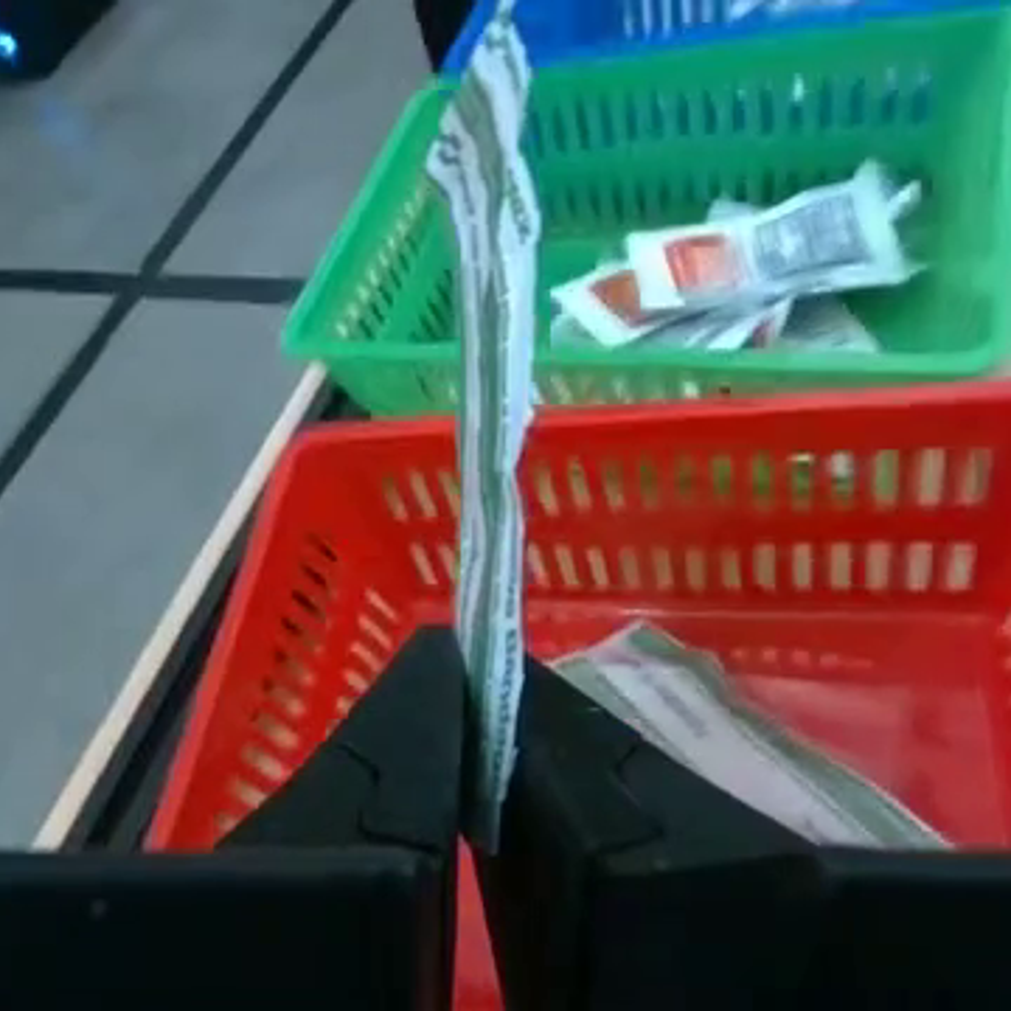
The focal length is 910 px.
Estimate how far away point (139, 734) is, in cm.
22.2
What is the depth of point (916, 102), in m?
0.22
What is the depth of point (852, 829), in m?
0.16
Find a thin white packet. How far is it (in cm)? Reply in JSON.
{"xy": [810, 248], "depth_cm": 22.4}
